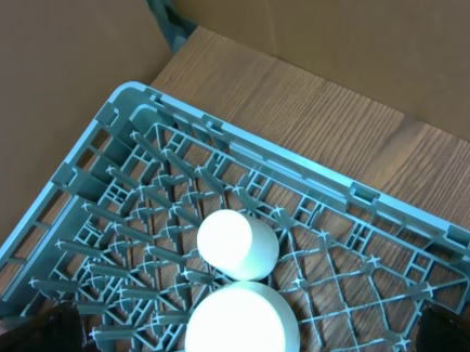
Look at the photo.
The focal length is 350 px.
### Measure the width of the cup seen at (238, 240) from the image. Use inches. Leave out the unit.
2.5

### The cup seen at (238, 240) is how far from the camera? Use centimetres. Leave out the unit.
34.2

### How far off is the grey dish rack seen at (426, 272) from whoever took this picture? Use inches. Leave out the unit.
15.4

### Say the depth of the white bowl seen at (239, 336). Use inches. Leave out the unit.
13.3

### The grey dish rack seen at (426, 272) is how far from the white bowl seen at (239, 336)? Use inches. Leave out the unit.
8.6

